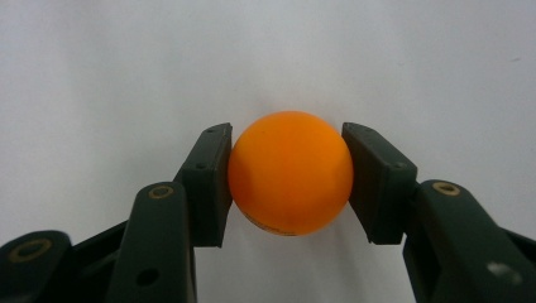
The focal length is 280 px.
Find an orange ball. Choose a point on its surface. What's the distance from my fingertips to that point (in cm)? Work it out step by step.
Where the fingertips would meet: at (289, 167), depth ≈ 11.2 cm
Orange ball: at (291, 168), depth ≈ 8.4 cm
Ahead = object depth − fingertip depth = 8.4 − 11.2 = -2.8 cm
Right of the fingertips ≈ -0.2 cm
Down from the fingertips ≈ -0.1 cm
Distance = √(ahead² + right² + down²) = √((-2.8)² + (-0.2)² + (-0.1)²) = 2.8 cm
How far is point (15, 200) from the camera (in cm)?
12.9
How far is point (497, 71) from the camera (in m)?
0.113
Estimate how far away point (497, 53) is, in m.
0.113
